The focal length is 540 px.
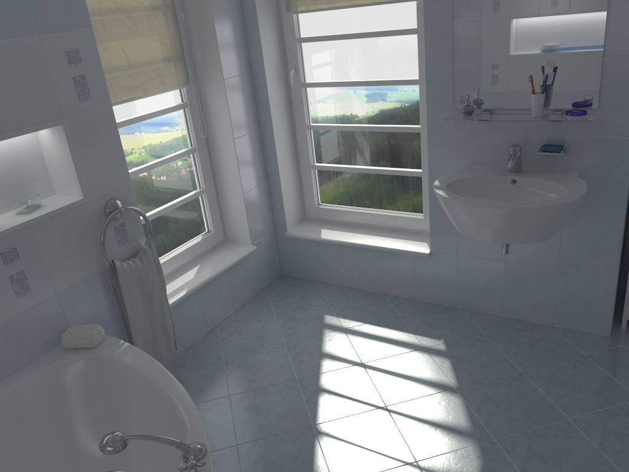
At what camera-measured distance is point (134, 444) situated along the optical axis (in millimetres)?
2153

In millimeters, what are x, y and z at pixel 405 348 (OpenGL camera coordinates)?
(467, -573, -2787)

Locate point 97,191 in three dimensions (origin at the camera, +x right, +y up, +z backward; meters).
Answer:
(-0.95, 0.20, -2.39)

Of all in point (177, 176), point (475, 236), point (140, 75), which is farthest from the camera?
point (177, 176)

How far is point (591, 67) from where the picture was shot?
227cm

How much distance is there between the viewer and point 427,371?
260cm

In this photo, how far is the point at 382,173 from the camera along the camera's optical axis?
10.6ft

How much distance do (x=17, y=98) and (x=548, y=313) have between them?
2.61 m

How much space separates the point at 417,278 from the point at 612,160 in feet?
3.90

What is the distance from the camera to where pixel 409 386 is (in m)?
2.51

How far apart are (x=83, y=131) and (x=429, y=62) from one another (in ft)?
5.27

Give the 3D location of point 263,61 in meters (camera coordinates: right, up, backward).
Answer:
(-0.29, 0.99, -3.11)

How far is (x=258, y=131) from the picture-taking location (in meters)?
3.30

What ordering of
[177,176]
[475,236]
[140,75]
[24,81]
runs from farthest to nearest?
[177,176], [140,75], [475,236], [24,81]

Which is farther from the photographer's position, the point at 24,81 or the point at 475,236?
the point at 475,236

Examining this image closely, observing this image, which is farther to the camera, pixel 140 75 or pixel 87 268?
pixel 140 75

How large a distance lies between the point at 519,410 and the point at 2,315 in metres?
2.12

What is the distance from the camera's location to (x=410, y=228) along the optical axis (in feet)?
10.7

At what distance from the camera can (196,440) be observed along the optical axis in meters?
1.71

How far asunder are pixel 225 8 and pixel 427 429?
234 cm

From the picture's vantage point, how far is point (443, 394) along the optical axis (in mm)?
2436

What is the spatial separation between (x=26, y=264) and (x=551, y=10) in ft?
7.78
